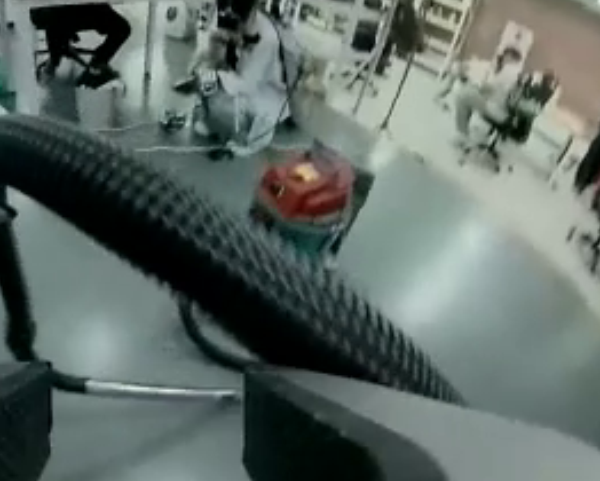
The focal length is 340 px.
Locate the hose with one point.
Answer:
(246, 257)

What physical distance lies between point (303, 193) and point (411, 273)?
0.878 meters

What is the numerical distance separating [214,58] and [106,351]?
1.402 m

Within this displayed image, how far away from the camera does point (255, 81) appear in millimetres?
1568

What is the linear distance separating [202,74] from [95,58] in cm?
134.1

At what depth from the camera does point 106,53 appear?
201.7 centimetres

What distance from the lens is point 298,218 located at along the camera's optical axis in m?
1.058

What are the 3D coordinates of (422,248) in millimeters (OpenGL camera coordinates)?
(619, -45, -1887)

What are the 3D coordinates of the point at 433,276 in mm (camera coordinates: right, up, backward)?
(633, -168, -1761)

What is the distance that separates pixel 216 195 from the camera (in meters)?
1.557

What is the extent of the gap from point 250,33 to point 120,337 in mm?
1354

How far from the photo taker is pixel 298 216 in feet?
3.464

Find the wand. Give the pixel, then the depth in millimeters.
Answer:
[145,392], 820 millimeters

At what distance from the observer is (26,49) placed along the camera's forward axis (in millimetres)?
1079

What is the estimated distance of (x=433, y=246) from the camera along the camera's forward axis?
194.4cm

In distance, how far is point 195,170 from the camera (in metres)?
1.632
